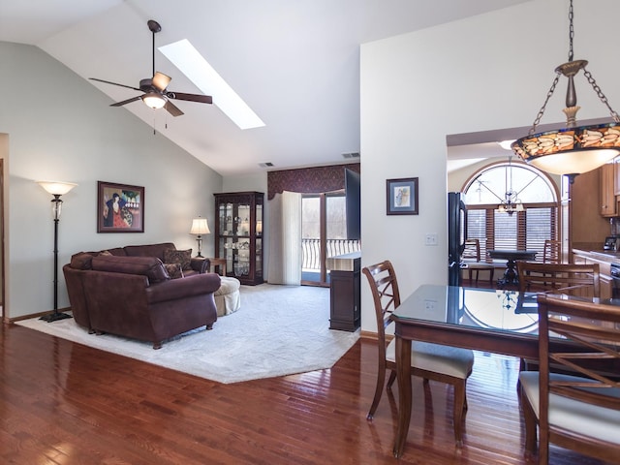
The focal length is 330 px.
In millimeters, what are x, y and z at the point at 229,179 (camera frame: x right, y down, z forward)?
(-1899, -1239, 7719)

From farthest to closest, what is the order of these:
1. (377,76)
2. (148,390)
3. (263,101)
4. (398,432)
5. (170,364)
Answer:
(263,101) > (377,76) > (170,364) > (148,390) > (398,432)

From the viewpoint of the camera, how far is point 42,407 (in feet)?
7.52

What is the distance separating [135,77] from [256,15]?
242 cm

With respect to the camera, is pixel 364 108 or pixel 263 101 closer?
pixel 364 108

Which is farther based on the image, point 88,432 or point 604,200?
point 604,200

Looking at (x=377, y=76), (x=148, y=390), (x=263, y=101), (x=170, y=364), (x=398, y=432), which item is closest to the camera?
(x=398, y=432)

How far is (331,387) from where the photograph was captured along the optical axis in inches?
101

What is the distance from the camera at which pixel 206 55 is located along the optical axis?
4137 mm

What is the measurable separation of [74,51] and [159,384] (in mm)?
4594

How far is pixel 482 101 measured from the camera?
126 inches

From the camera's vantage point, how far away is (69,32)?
13.7 ft

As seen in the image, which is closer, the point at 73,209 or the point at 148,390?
the point at 148,390

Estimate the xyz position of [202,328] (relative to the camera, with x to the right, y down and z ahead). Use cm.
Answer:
(-131, 118, 402)

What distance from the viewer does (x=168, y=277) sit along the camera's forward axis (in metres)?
3.46

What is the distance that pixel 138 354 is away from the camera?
3.27 m

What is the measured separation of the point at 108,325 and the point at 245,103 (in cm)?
350

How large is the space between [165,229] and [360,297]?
4276 millimetres

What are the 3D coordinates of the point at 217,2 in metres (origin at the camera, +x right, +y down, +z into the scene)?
(-0.94, -2.35, 3.36)

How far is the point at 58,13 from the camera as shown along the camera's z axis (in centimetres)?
370

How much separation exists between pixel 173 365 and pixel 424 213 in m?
2.85

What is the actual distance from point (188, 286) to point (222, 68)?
2.84 metres

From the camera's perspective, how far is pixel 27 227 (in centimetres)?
443
